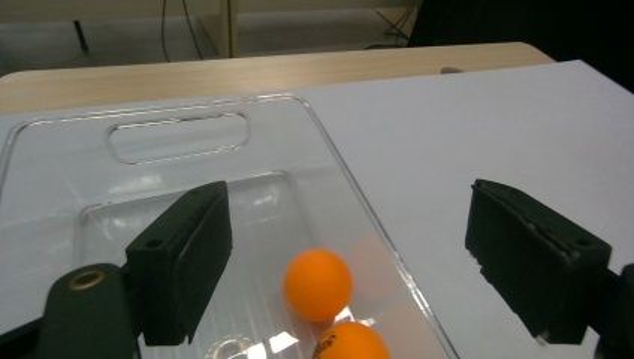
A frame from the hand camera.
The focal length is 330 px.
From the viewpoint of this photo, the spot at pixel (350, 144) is 31.3 cm away.
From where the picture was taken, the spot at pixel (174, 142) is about 27.7 cm away.
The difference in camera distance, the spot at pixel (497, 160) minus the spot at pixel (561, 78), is -15.1 cm.
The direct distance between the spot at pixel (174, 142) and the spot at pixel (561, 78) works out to 54.7 cm.
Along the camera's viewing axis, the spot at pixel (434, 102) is 38.5 cm out.
